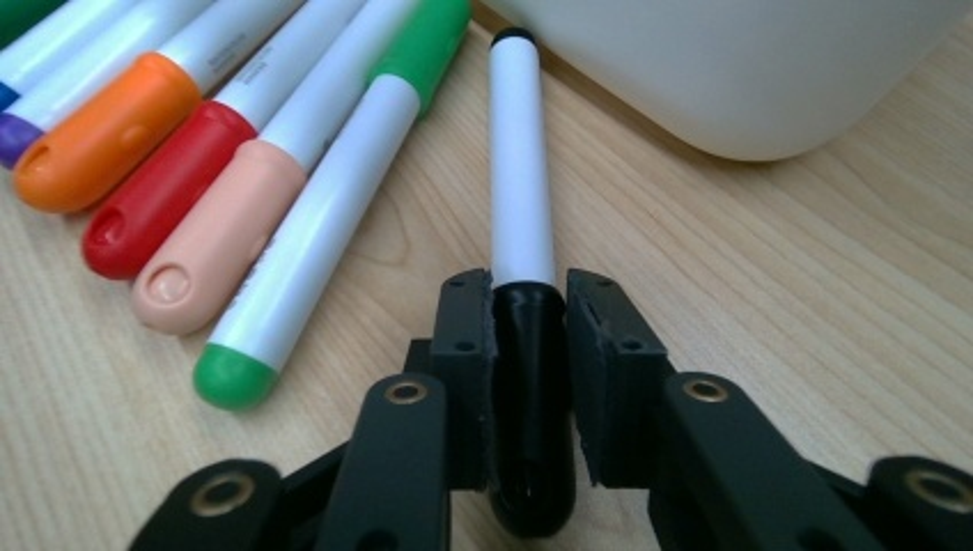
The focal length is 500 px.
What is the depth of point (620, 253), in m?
0.129
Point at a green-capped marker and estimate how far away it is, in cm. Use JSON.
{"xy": [262, 324], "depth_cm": 10.0}
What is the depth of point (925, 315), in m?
0.126
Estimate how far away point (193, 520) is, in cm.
5.1
